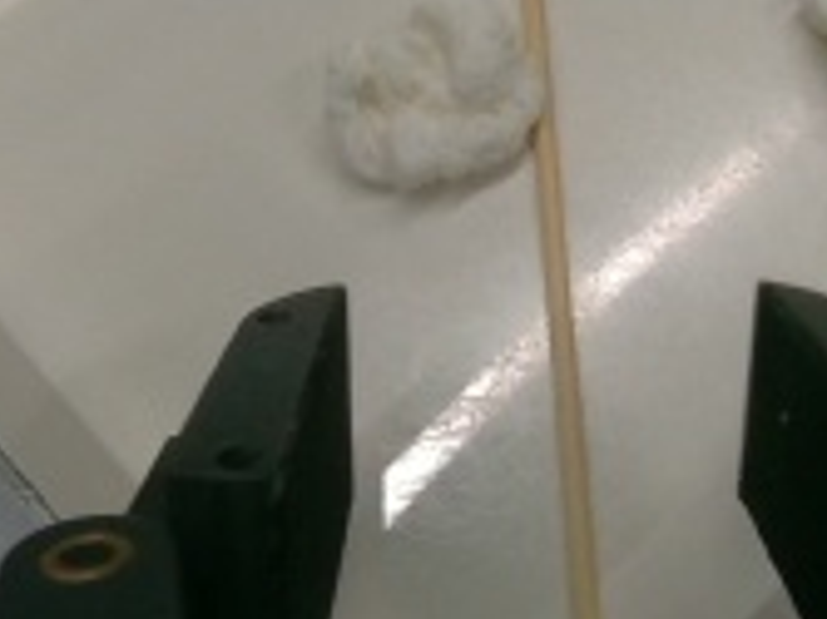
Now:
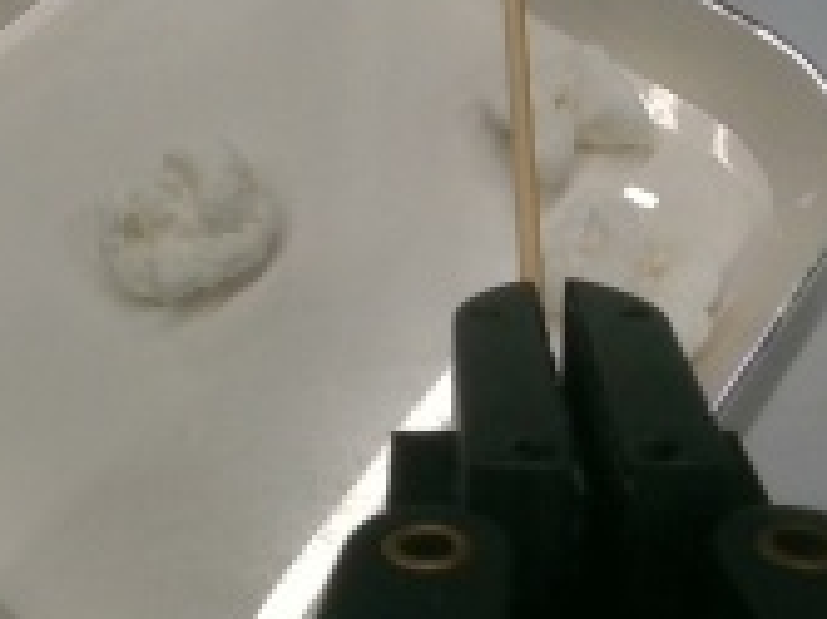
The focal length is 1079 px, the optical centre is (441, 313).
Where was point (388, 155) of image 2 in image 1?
[677, 45]
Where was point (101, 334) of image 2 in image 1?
[314, 217]
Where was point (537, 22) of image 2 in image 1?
out of view
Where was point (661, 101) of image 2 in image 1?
out of view
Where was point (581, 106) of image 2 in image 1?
out of view
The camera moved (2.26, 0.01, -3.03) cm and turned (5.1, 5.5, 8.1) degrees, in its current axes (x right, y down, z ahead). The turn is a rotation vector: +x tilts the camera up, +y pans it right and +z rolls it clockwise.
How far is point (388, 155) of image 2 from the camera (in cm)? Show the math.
In image 1: (677, 45)
Lens distortion: small
Corrected for the turn = (677, 45) rotated by (-5.1, -5.5, -8.1) degrees = (535, 126)
Parallax in x = 535 − 388 = 147 px
Pixels from centre = 535 − 441 = 94 px
Depth = (focal length × move right − pixels from centre × move ahead) ÷ parallax = (1079 × 2.26 − 94 × (-3.03)) ÷ 147 = (2438.54 − (-284.82)) ÷ 147 = 2723.36 ÷ 147 = 18.5 cm
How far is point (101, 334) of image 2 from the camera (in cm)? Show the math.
In image 1: (314, 217)
Lens distortion: small
Corrected for the turn = (314, 217) rotated by (-5.1, -5.5, -8.1) degrees = (203, 339)
Parallax in x = 203 − 101 = 102 px
Pixels from centre = 203 − 441 = -238 px
Depth = (focal length × move right − pixels from centre × move ahead) ÷ parallax = (1079 × 2.26 − (-238) × (-3.03)) ÷ 102 = (2438.54 − 721.14) ÷ 102 = 1717.4 ÷ 102 = 16.8 cm
